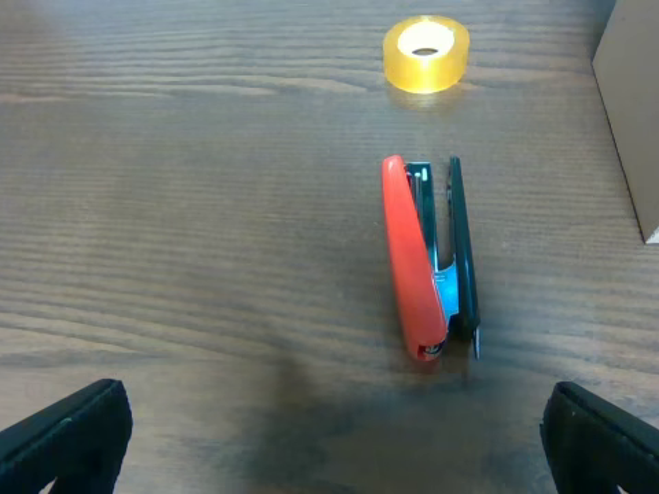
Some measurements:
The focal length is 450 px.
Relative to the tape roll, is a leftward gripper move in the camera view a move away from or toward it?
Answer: away from
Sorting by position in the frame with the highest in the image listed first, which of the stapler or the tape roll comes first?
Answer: the tape roll
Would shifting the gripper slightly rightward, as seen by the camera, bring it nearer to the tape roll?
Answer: yes
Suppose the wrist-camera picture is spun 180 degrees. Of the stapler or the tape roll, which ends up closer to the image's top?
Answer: the stapler
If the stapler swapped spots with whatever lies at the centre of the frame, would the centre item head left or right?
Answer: right
